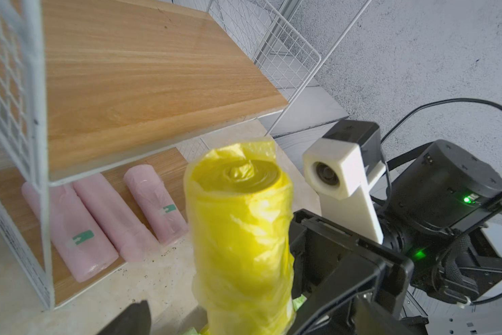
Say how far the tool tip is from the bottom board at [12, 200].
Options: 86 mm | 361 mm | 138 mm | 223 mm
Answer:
361 mm
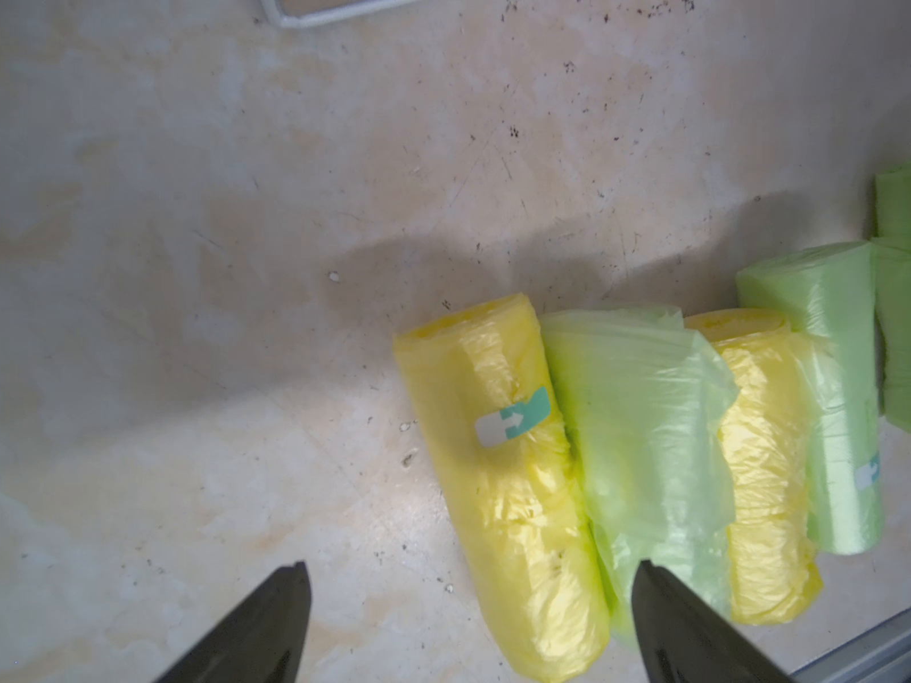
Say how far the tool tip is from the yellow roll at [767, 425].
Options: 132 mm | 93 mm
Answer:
132 mm
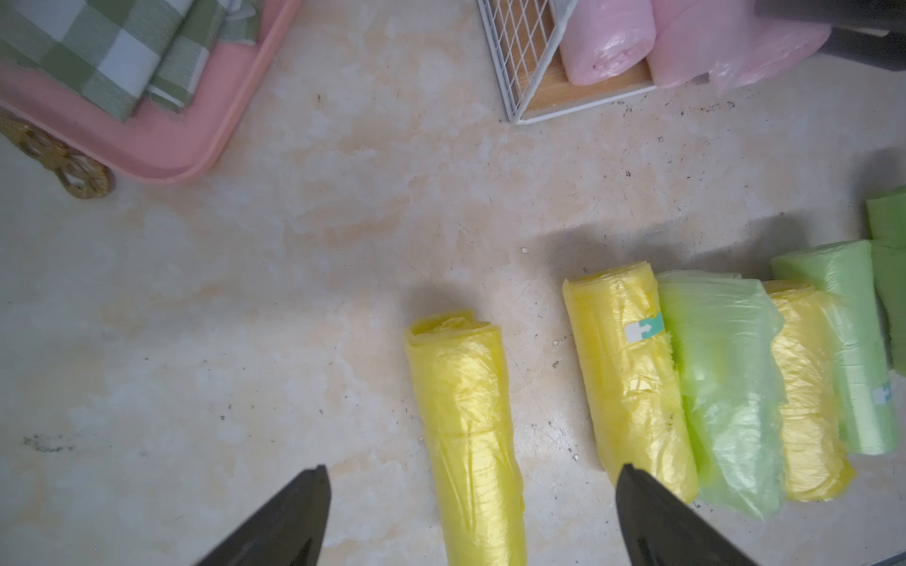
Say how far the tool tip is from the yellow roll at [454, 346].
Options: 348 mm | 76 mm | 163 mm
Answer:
76 mm
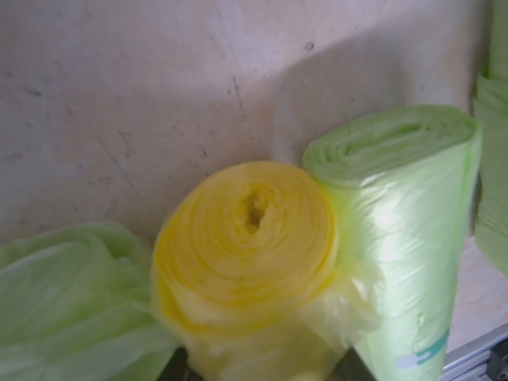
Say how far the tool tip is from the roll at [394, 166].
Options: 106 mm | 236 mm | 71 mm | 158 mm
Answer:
71 mm
